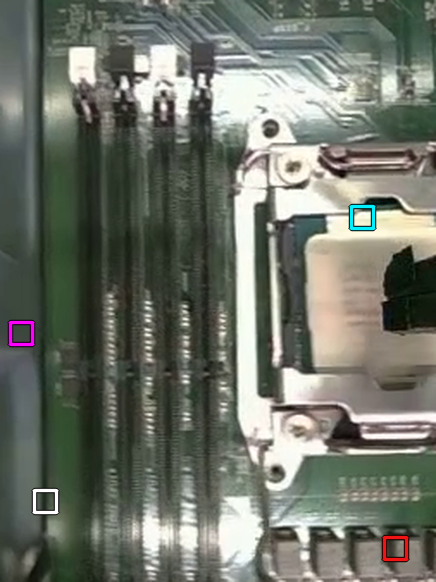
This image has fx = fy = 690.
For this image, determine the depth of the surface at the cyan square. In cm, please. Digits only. 18.7
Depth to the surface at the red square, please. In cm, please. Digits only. 17.9
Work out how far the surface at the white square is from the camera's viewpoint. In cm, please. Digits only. 17.9
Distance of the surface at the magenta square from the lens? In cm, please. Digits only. 16.6
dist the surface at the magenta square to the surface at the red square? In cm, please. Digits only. 11.2
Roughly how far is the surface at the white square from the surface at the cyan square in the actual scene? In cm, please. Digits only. 11.4
